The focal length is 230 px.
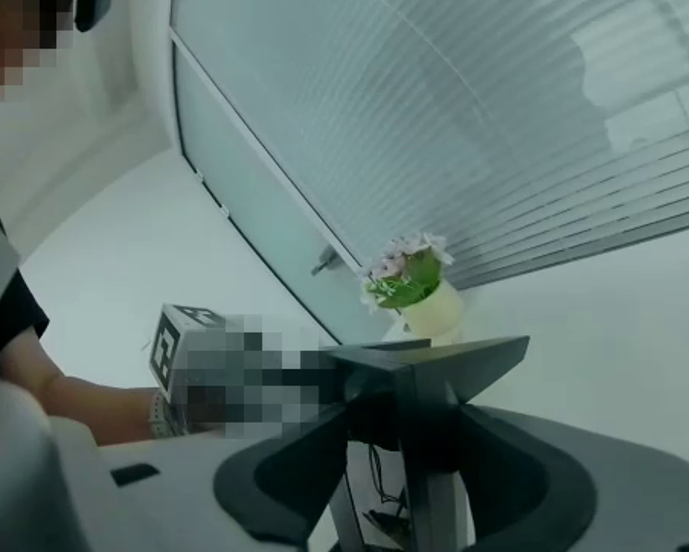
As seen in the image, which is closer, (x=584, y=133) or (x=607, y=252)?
(x=584, y=133)

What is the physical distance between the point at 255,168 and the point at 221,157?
35.9cm

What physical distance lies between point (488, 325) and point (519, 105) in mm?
357

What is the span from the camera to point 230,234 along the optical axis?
1582 millimetres

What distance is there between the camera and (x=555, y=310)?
24.1cm

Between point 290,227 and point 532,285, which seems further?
point 290,227

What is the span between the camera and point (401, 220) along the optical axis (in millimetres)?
545

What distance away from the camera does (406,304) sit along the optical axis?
0.43 m

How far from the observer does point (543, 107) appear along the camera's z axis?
206 millimetres

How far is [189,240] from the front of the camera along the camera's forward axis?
1478 mm

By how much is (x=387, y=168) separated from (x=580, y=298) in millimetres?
444

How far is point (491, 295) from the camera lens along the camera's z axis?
0.39 metres

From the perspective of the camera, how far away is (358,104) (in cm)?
42.5

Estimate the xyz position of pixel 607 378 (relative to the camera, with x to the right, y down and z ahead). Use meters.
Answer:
(0.260, 0.106, 0.124)

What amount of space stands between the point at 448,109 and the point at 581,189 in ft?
0.84

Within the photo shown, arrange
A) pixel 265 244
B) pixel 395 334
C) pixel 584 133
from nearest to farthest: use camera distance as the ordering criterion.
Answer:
pixel 584 133 → pixel 395 334 → pixel 265 244

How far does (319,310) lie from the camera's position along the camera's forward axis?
1492mm

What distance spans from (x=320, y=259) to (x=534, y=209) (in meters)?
0.78

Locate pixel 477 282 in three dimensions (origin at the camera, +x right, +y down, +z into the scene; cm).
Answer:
(30.9, 1.4, 47.6)

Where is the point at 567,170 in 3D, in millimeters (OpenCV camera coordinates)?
(324, -171, 228)

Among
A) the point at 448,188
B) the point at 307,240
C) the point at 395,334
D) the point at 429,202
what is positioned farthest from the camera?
the point at 307,240

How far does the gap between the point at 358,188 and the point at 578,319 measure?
0.54 meters

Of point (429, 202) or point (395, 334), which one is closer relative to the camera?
point (429, 202)
